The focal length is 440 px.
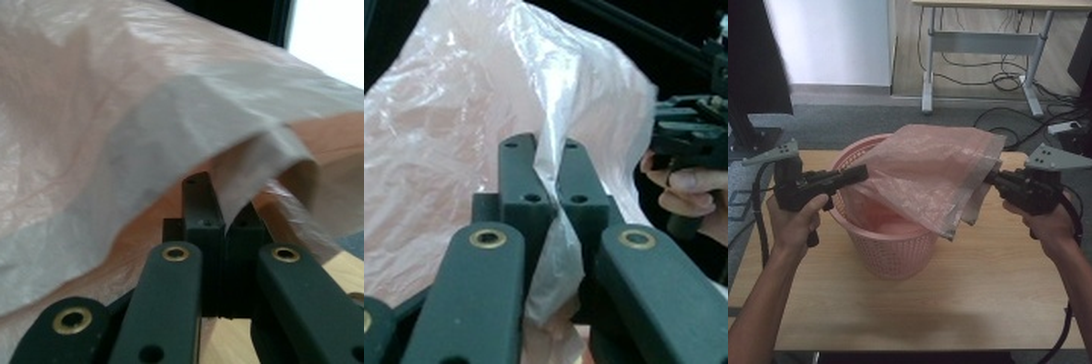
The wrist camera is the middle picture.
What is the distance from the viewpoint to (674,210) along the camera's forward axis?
0.348 m

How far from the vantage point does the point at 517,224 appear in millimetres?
88

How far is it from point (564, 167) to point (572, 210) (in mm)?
19

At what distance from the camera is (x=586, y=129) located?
149 mm

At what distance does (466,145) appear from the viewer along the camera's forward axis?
157 mm

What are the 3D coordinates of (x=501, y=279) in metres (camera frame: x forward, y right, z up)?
(0.065, -0.007, -0.014)

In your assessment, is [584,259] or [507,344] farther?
[584,259]

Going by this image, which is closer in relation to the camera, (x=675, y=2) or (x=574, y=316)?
(x=574, y=316)

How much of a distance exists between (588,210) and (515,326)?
0.037 meters

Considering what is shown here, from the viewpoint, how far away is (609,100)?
0.156 metres

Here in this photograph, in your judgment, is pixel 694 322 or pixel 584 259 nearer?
pixel 694 322

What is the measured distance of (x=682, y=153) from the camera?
0.303 m

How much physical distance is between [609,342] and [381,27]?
5.452 feet

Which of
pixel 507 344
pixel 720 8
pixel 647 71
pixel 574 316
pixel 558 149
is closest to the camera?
pixel 507 344

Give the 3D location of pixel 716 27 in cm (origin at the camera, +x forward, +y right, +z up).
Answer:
(114.0, 42.5, 38.8)

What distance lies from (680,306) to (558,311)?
33mm

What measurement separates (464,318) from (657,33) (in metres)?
1.227

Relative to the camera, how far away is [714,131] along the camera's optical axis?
30.2 centimetres

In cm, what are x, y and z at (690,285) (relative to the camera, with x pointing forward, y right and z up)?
(6.7, 2.1, -1.5)

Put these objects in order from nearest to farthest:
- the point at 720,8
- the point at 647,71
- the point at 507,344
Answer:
1. the point at 507,344
2. the point at 720,8
3. the point at 647,71

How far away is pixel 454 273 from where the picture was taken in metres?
0.066

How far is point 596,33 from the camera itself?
1.246 metres
